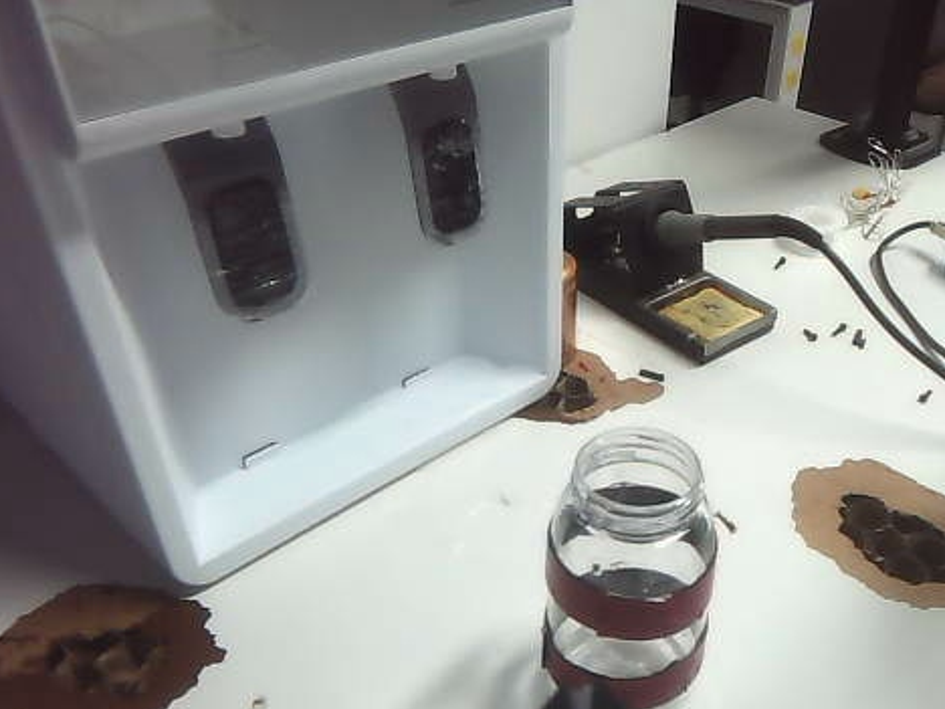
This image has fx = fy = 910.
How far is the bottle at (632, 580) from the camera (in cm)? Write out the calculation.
True size: about 5.7 cm
Edges: (545, 569), (709, 591)
Size in pixels = sqrt((709 - 545)^2 + (591 - 569)^2) = 165 px
Depth = focal length * true size / size in pixels = 910 * 5.7 / 165 = 31.4 cm
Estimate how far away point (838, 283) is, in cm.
64.9
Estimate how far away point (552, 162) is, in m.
0.45
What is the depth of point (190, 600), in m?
0.42
